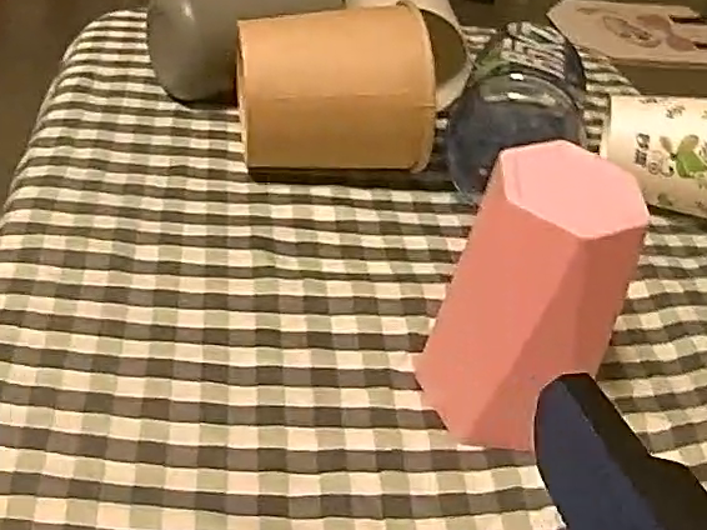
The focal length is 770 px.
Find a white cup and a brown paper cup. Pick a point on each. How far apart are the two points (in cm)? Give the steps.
White cup: at (688, 148), depth ≈ 34.6 cm
Brown paper cup: at (335, 86), depth ≈ 34.7 cm
Offset in the image plane ≈ 18.4 cm
Depth offset = 34.7 - 34.6 = 0.1 cm
Distance = √(offset in the image plane² + depth offset²) = √(18.4² + 0.1²) = 18.4 cm
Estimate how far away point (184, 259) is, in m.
0.327
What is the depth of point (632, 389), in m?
0.275
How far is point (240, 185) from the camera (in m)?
0.376
